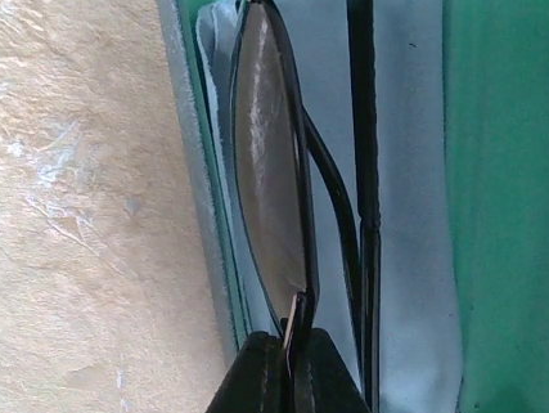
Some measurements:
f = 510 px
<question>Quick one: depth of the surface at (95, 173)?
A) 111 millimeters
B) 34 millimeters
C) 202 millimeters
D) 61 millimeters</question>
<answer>A) 111 millimeters</answer>
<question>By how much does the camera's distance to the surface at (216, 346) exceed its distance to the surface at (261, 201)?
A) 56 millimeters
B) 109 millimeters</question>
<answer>A) 56 millimeters</answer>
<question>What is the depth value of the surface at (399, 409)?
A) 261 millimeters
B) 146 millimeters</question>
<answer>B) 146 millimeters</answer>
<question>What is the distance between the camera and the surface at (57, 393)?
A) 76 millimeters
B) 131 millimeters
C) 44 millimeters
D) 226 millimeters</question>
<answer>B) 131 millimeters</answer>
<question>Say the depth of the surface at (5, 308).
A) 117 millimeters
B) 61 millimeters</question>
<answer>A) 117 millimeters</answer>
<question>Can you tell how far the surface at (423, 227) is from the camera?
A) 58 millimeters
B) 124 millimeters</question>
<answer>B) 124 millimeters</answer>
